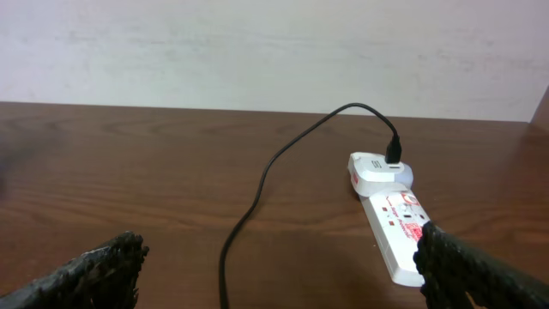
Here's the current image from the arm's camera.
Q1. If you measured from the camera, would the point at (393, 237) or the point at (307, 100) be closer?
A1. the point at (393, 237)

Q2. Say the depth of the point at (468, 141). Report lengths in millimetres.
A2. about 530 mm

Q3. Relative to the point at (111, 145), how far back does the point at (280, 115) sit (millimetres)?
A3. about 129 mm

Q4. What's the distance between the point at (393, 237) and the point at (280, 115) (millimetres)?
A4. about 375 mm

